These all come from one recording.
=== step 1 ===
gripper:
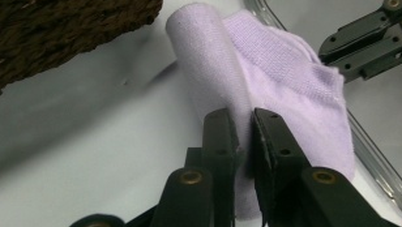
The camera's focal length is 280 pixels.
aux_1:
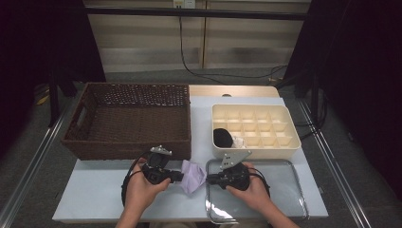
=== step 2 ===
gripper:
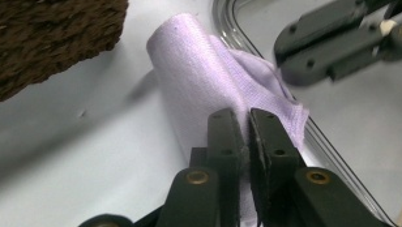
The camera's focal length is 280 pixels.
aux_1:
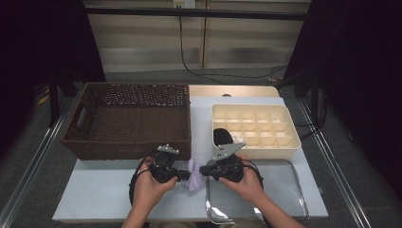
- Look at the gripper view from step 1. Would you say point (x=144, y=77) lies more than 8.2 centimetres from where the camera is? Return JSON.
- {"estimate": true}
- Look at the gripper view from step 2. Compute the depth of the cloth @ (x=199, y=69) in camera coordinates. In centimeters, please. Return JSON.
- {"estimate_cm": 9.2}
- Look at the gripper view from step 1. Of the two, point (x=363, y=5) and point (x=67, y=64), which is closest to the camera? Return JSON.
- {"estimate": "point (x=67, y=64)"}
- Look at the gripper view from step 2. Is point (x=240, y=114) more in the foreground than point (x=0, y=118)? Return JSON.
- {"estimate": true}
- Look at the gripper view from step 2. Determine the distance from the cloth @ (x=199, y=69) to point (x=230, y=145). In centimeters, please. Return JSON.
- {"estimate_cm": 3.0}
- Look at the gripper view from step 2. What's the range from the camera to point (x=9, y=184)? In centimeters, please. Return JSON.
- {"estimate_cm": 11.1}
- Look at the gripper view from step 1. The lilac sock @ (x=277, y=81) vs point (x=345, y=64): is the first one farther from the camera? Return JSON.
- {"estimate": false}
